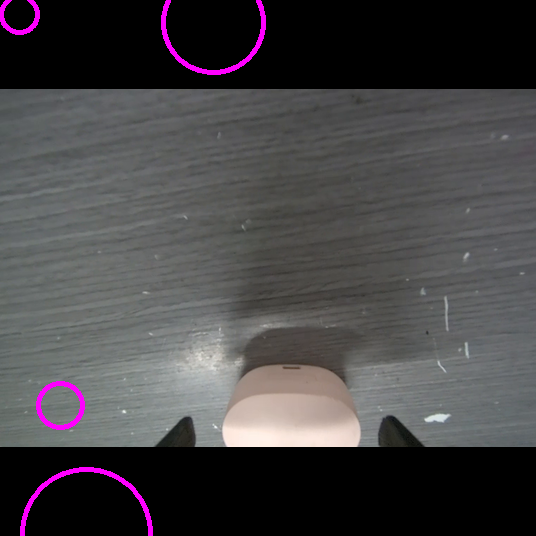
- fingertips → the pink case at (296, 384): 16 mm
